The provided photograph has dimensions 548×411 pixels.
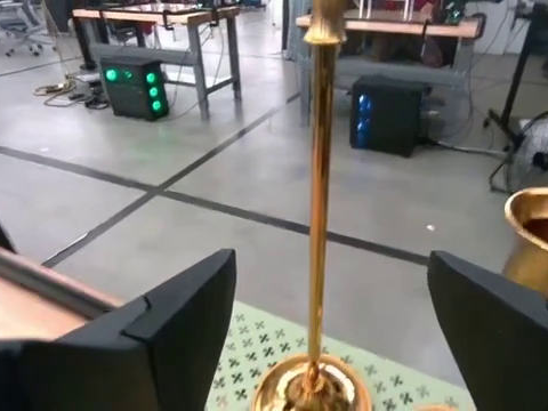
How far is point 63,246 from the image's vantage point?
1.936m

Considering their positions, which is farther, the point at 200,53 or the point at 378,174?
the point at 200,53

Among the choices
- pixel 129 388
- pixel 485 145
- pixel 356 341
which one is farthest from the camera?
pixel 485 145

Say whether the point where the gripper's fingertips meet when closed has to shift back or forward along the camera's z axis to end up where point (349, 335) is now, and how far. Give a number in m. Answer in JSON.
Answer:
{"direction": "forward", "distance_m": 1.267}

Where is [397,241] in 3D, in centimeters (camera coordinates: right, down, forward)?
(62.1, 17.9, 180.9)

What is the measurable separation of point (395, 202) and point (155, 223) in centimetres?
134.5

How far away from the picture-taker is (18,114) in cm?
362.1

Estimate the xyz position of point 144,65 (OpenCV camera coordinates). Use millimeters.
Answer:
(-1075, -1169, 3166)

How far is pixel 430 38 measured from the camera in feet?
8.054

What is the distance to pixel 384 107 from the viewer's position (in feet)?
8.148

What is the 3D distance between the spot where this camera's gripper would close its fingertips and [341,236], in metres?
1.792

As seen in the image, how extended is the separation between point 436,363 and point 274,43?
5079 millimetres

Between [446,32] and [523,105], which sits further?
[523,105]

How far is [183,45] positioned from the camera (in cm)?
348.8

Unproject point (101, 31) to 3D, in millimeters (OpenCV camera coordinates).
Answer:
(-1620, -1641, 3588)

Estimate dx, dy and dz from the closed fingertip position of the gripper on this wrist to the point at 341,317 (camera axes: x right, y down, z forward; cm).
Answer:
(25.1, 42.5, 133.7)

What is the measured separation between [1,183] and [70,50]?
2287mm

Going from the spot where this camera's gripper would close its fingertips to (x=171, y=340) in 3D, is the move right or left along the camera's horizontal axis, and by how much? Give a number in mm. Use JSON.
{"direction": "left", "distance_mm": 37}

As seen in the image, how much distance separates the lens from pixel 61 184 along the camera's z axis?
97.16 inches

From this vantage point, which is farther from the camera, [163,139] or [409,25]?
[163,139]

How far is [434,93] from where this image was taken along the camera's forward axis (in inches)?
100.68

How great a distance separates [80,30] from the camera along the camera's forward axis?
12.358 feet

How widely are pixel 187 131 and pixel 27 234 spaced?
56.72 inches

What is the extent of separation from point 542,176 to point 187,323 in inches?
86.14

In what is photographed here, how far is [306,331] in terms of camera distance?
0.831 ft

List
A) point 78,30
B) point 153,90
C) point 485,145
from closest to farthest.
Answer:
point 485,145
point 153,90
point 78,30

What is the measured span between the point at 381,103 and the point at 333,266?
1.334 metres
